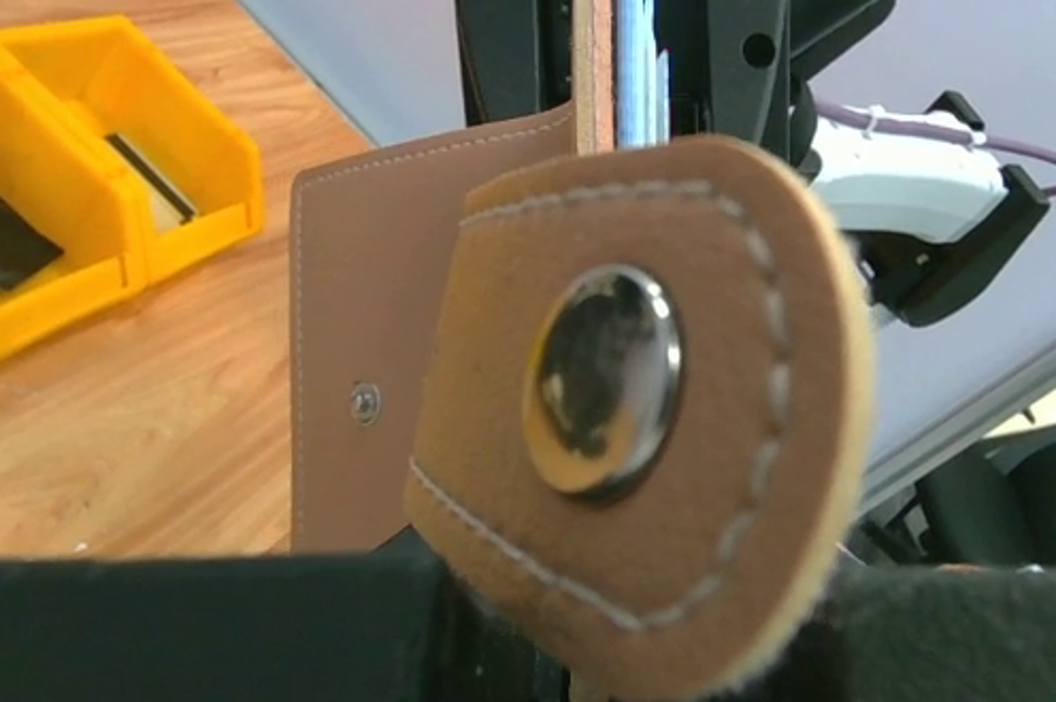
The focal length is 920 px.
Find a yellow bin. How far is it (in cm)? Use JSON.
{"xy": [96, 64], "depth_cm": 66.6}
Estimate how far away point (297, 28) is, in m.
0.999
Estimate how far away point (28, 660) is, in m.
0.032
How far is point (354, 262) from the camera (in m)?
0.169
